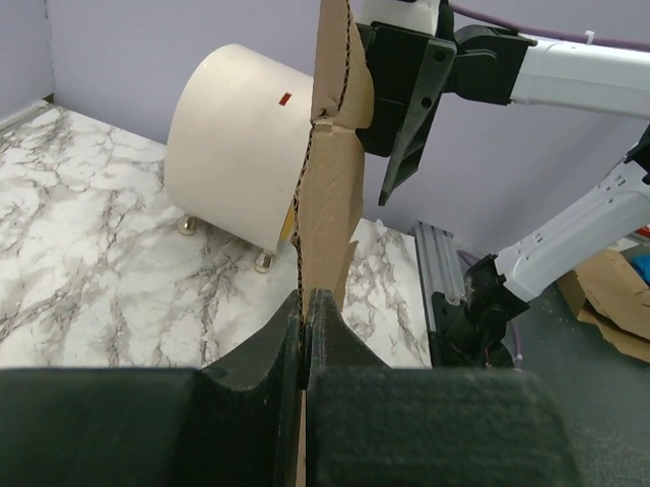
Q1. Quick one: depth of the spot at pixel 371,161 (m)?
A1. 0.76m

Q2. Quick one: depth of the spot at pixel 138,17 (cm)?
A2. 65cm

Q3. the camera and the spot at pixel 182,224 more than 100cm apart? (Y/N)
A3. N

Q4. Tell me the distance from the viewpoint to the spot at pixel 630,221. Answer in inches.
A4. 17in

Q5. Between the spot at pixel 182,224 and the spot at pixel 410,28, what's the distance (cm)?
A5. 42cm

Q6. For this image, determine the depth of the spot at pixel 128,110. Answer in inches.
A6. 29in

